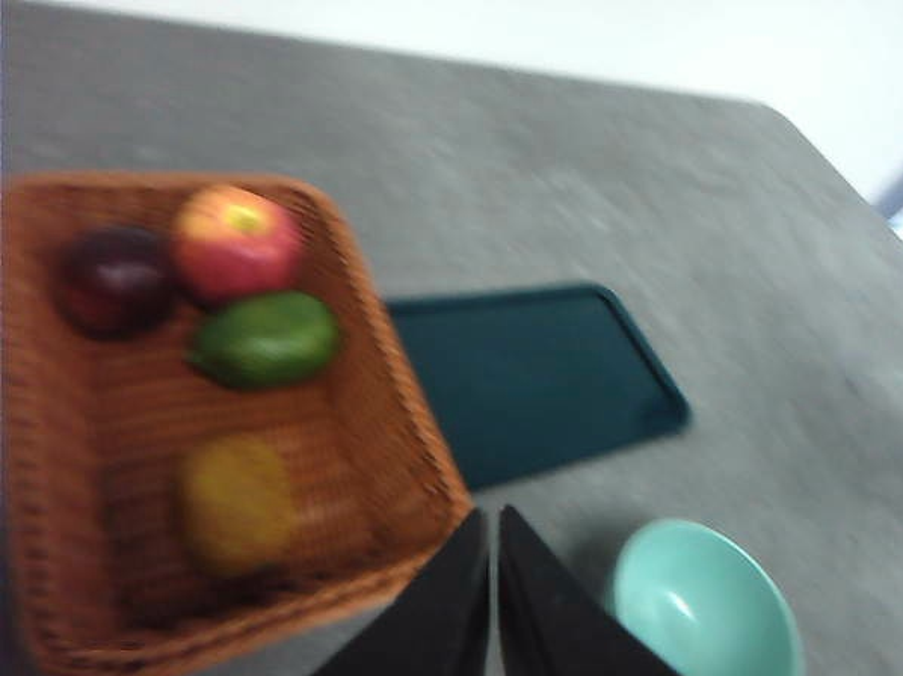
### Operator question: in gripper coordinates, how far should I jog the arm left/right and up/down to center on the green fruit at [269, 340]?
Left 5.0 inches; down 2.0 inches.

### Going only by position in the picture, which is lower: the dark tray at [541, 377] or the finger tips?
The finger tips.

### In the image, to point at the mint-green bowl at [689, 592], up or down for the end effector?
Down.

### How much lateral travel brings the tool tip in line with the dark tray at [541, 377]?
Right 1.4 inches.

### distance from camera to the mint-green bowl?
Roughly 17.4 inches.

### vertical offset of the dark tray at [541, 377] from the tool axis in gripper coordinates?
Down 4.9 inches.

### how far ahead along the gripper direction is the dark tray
Roughly 15.2 inches.

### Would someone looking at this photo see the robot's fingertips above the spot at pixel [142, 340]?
No.

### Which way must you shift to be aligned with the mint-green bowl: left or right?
Right.

